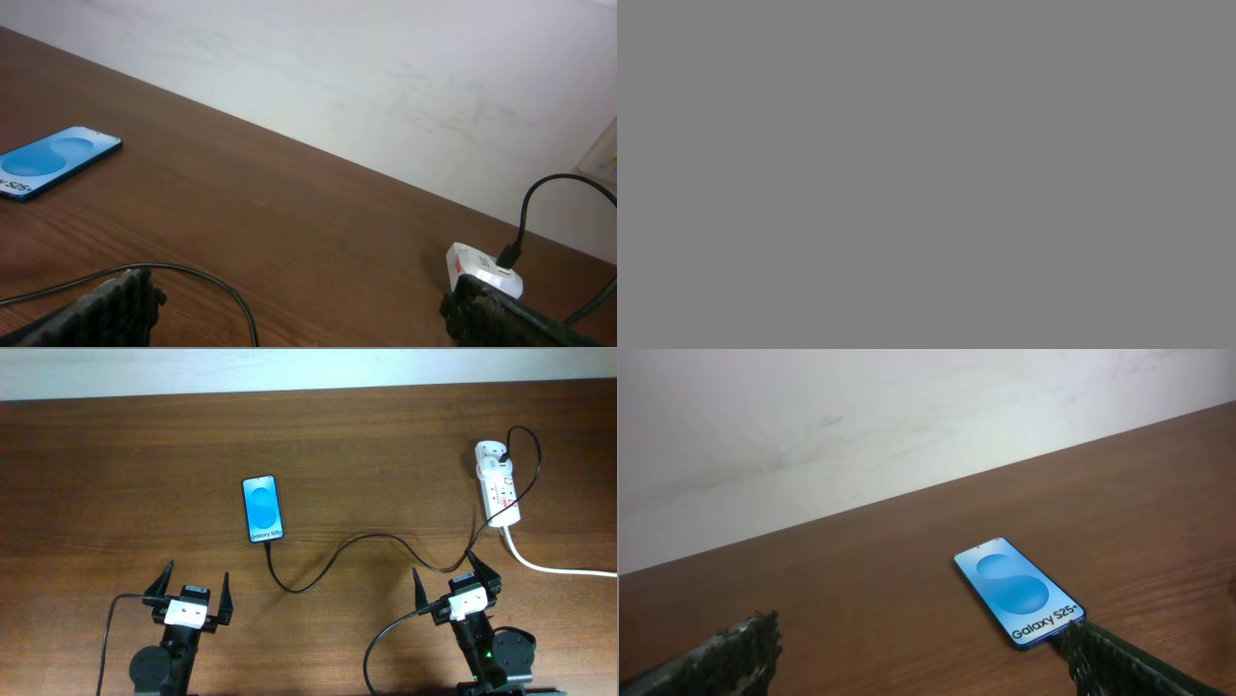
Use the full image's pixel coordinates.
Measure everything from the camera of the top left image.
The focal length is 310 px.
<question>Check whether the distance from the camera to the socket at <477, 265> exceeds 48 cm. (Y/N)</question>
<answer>N</answer>
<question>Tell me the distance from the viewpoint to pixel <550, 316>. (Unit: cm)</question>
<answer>approx. 40.0 cm</answer>
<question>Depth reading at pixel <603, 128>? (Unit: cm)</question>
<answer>approx. 50.4 cm</answer>
